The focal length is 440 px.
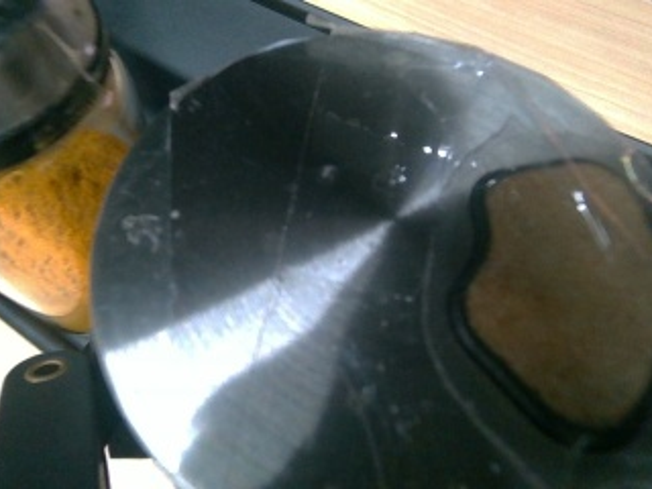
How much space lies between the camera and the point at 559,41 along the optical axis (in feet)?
0.981

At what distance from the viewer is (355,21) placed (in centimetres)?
29.4

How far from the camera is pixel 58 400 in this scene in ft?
0.210

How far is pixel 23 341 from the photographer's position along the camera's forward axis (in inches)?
7.11

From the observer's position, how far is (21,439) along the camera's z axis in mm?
57

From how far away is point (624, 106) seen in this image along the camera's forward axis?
27.5 cm

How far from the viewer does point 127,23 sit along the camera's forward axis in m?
0.260
